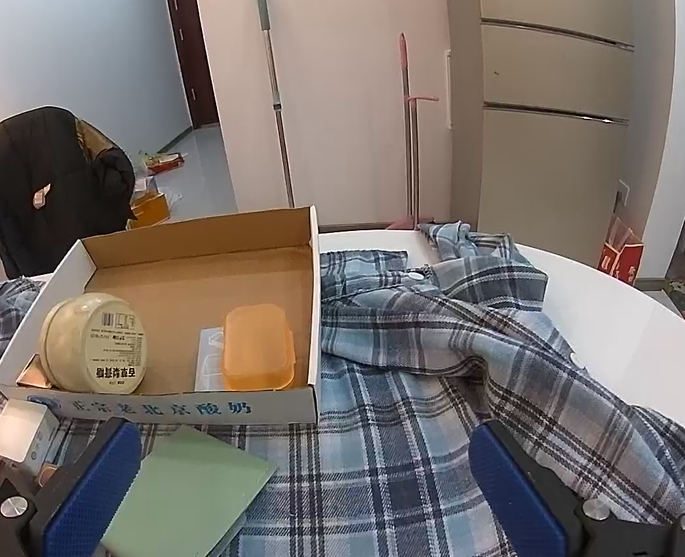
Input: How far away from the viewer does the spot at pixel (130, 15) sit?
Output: I'd say 2571mm.
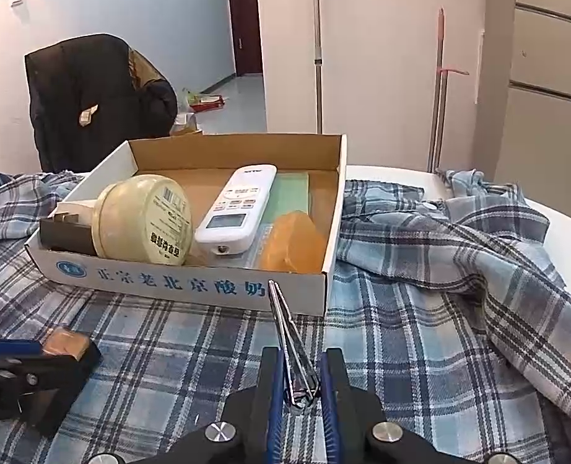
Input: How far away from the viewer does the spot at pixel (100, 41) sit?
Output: I'd say 1236mm.
